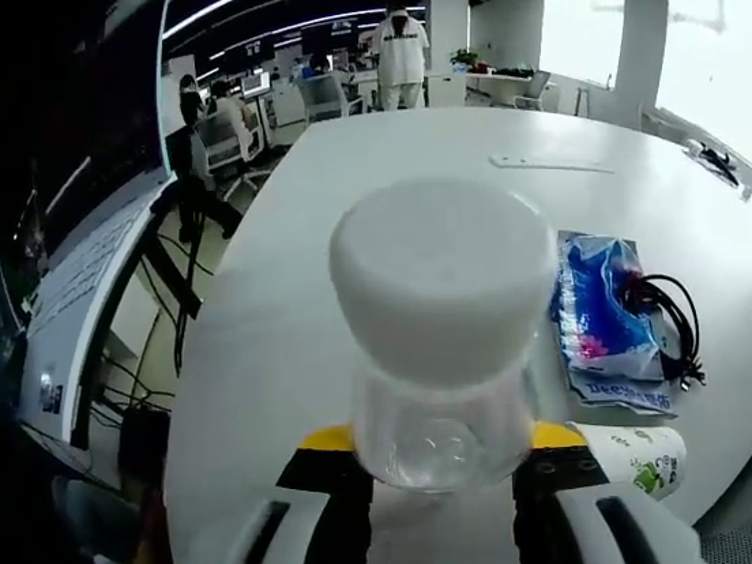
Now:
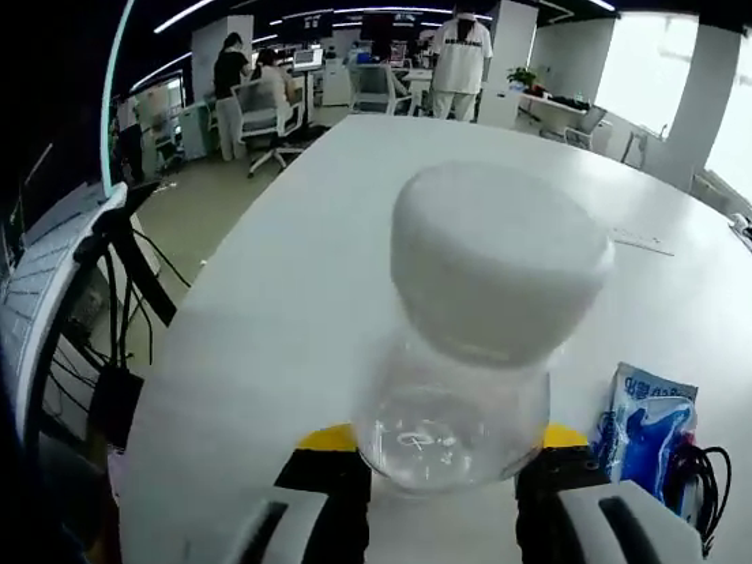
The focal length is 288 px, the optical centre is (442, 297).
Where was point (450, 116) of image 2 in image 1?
[400, 107]
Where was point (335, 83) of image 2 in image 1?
[286, 102]
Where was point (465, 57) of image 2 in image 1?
[405, 51]
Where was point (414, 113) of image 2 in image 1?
[368, 112]
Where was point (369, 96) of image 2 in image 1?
[322, 106]
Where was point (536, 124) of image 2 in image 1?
[486, 99]
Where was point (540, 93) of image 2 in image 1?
[484, 69]
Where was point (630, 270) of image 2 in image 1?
[567, 184]
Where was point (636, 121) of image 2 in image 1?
[581, 77]
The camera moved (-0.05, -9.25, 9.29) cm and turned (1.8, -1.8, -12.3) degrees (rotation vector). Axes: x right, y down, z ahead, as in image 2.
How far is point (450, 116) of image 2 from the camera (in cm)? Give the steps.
Match in image 1: (400, 107)
Lens distortion: too large to triangulate
Depth ≈ 233.6 cm
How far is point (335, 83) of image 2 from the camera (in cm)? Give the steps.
Match in image 1: (286, 102)
Lens distortion: too large to triangulate
Depth ≈ 347.9 cm
